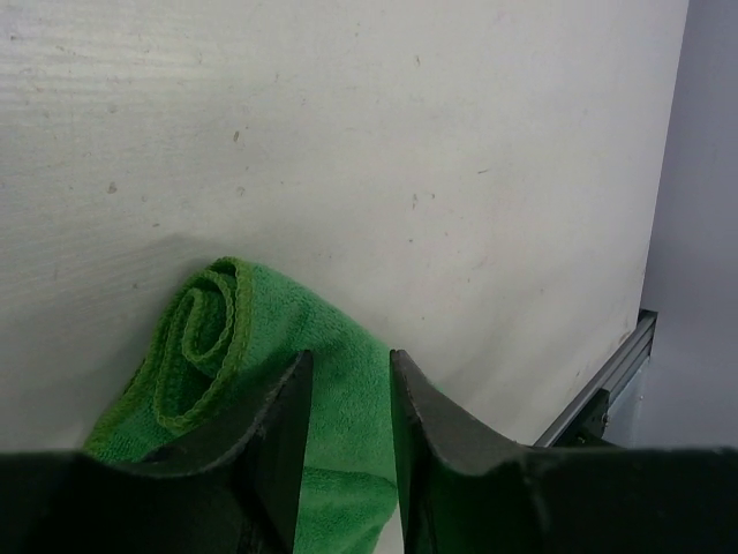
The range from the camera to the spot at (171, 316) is 14.8 centimetres.
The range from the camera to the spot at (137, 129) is 13.3 centimetres.
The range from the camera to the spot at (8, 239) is 11.7 centimetres.
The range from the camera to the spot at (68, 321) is 13.1 centimetres.
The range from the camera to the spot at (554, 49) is 29.7 centimetres.
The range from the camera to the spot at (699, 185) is 57.2 centimetres.
